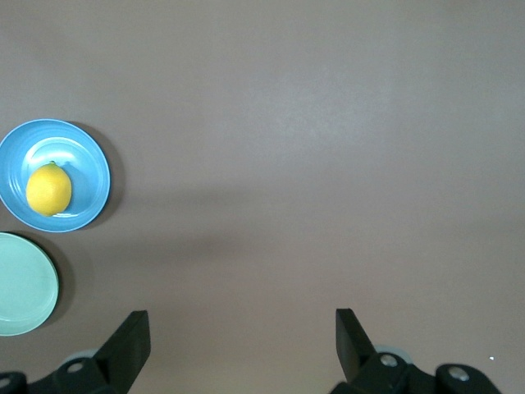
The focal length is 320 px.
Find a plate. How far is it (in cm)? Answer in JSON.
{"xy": [41, 141], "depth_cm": 54.3}
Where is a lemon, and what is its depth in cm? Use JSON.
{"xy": [47, 190], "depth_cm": 50.0}
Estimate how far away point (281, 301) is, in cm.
60.5
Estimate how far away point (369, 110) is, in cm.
55.9
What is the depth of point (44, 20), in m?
0.529
